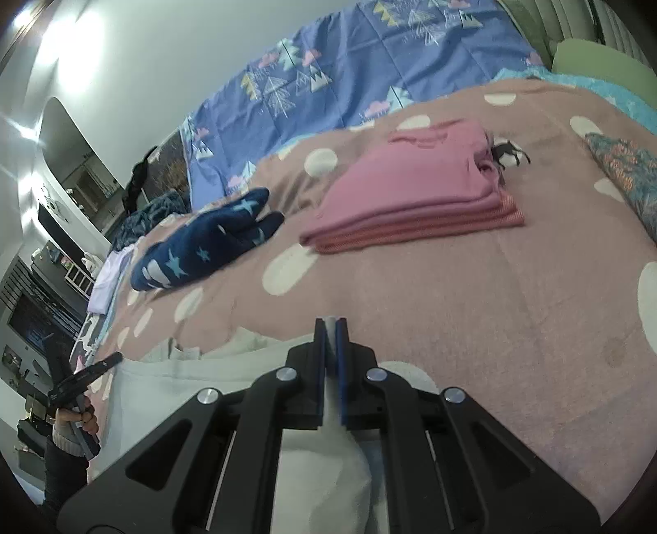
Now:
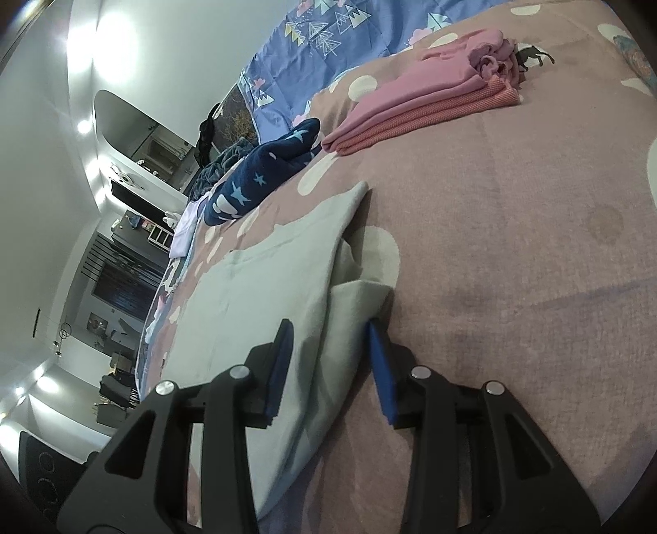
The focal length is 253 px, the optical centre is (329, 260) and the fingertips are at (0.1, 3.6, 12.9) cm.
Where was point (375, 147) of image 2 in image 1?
[370, 254]
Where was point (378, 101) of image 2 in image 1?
[376, 201]
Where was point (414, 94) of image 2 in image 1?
[423, 202]
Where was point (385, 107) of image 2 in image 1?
[387, 210]
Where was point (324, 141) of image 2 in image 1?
[299, 231]
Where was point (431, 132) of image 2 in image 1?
[446, 249]
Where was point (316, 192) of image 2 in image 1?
[298, 297]
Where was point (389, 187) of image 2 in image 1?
[412, 315]
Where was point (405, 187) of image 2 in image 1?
[441, 321]
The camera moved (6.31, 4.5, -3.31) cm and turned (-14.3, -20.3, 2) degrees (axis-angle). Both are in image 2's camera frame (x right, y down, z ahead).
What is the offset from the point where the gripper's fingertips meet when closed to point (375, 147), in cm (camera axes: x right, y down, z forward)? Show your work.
Match in image 1: (370, 254)
Lens distortion: small
With the camera's turn undone = (370, 254) rotated by (14.3, 20.3, -2) degrees = (475, 179)
Parallax in x = 475 - 375 = 100 px
Pixels from centre = 475 - 329 = 146 px
Depth = (focal length * move right - pixels from centre * move ahead) / parallax = (253 * 6.31 - 146 * (-3.31)) / 100 = (1596.43 - (-483.26)) / 100 = 2079.69 / 100 = 20.8 cm
Right of the camera: about 4.1 cm
Down from the camera: about -10.1 cm
From the fingertips = (right, down, depth) - fingertips = (4.1, -10.1, 20.8) - (0.1, 3.6, 12.9) = (4.0, -13.7, 7.9) cm
If I closed now, would that point be between the fingertips? no
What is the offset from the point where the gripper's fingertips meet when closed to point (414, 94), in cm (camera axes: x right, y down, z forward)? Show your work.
Match in image 1: (423, 202)
Lens distortion: large, but it mostly cancels out here
With the camera's turn undone = (423, 202) rotated by (14.3, 20.3, -2) degrees = (563, 97)
Parallax in x = 563 - 414 = 149 px
Pixels from centre = 563 - 329 = 234 px
Depth = (focal length * move right - pixels from centre * move ahead) / parallax = (253 * 6.31 - 234 * (-3.31)) / 149 = (1596.43 - (-774.54)) / 149 = 2370.97 / 149 = 15.9 cm
Right of the camera: about 6.7 cm
Down from the camera: about -13.0 cm
From the fingertips = (right, down, depth) - fingertips = (6.7, -13.0, 15.9) - (0.1, 3.6, 12.9) = (6.6, -16.6, 3.0) cm
If I closed now, would that point be between the fingertips? no
